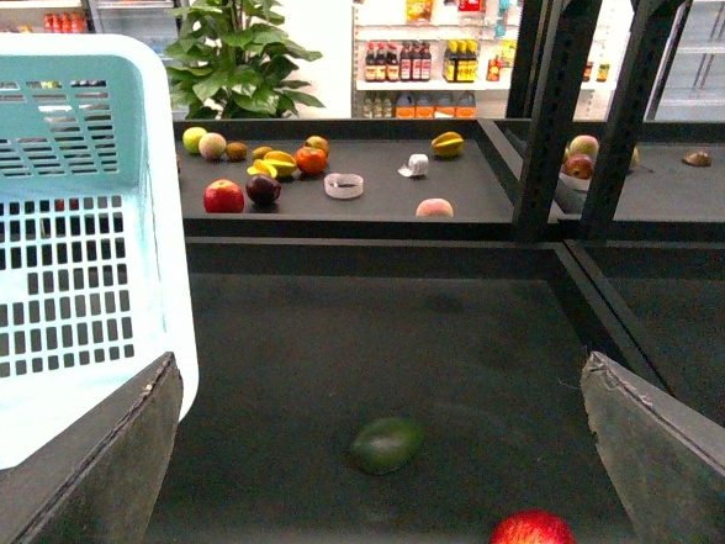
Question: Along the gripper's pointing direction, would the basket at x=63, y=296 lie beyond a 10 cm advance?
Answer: yes

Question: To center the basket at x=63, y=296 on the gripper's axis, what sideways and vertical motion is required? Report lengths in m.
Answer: left by 0.255 m / down by 0.189 m

